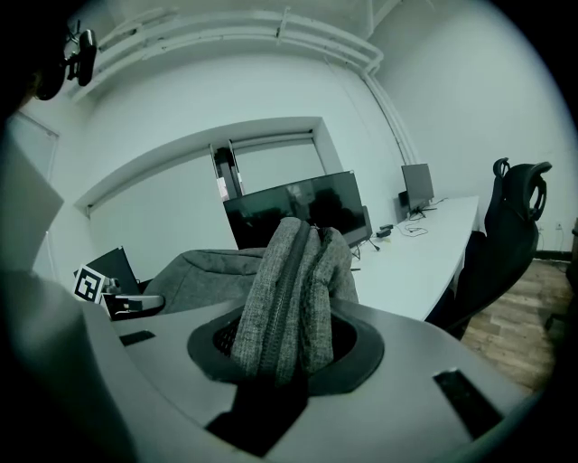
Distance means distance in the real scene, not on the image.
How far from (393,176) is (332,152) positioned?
0.736 m

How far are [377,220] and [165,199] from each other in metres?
1.619

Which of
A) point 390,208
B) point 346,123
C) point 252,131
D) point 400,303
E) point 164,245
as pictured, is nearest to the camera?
point 400,303

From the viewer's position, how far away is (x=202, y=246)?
807mm

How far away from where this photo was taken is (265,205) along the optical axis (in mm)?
519

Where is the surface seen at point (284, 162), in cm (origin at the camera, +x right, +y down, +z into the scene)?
(-2.9, -53.1, 101.6)

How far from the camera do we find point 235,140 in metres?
0.878

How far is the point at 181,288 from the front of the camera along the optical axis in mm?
211

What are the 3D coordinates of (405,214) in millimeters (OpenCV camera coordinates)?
(1067, -134, 1024)

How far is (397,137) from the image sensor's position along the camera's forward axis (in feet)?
3.893

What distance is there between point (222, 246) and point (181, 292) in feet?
2.243

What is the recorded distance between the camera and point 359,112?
1.038 meters

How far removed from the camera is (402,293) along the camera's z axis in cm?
34.4

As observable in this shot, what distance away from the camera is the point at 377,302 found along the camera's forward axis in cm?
36.1

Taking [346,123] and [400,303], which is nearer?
[400,303]

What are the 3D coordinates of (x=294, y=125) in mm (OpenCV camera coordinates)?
(49, -822, 923)

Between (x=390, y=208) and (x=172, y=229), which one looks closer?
(x=172, y=229)

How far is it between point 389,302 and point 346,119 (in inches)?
54.26

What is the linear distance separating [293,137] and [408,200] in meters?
1.075

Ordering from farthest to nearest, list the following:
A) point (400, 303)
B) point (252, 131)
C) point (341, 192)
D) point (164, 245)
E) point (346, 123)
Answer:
point (346, 123), point (252, 131), point (164, 245), point (341, 192), point (400, 303)

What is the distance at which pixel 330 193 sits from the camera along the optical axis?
588mm

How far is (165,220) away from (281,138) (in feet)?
3.447
